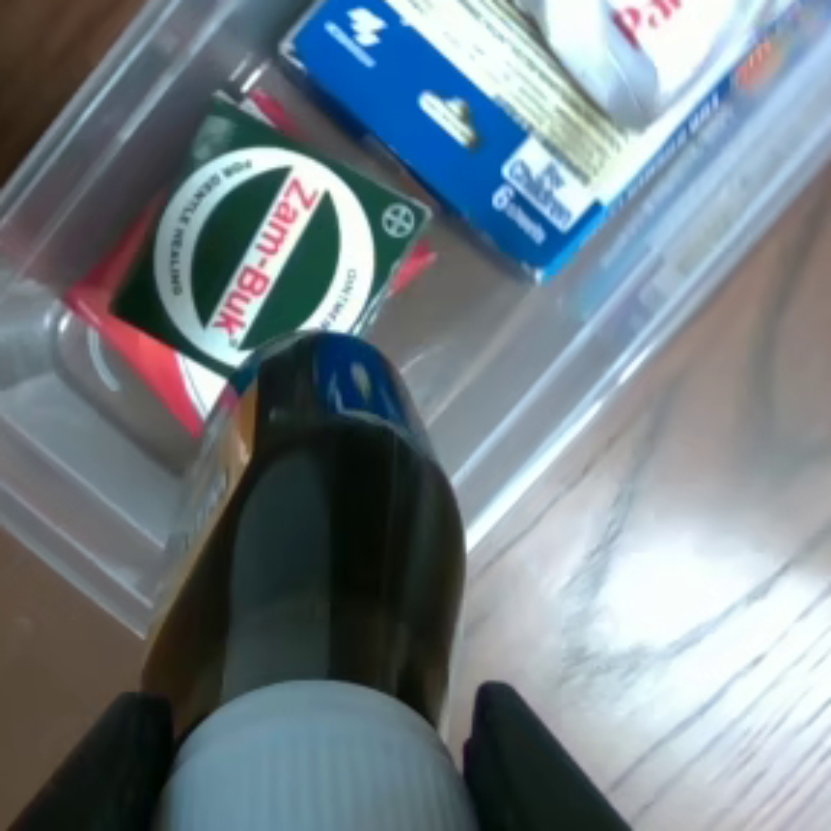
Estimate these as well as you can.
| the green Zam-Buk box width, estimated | 0.06 metres. |
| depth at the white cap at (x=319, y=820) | 0.07 metres. |
